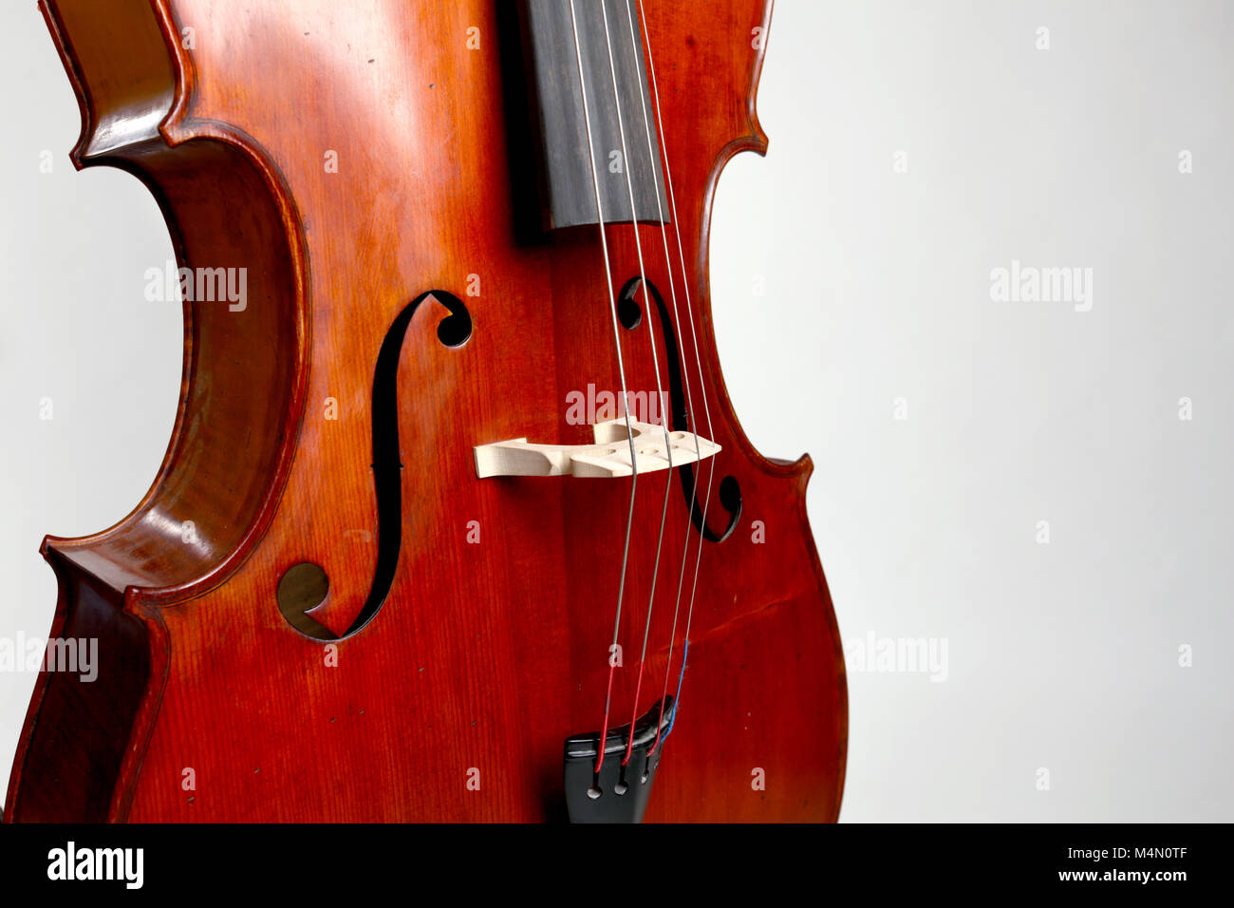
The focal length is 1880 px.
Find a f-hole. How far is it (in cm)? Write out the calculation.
Position in the image: (383, 476)
Endpoints: (319, 639), (442, 291)
Apparent span = √((442 - 319)² + (639 - 291)²) = 369 px
Physical span ≈ 13.5 cm
Distance = focal length × physical span / apparent span = 1880 × 13.5 / 369 = 68.8 cm
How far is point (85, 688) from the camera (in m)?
0.70
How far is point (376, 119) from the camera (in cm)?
68.9
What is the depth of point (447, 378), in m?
0.70
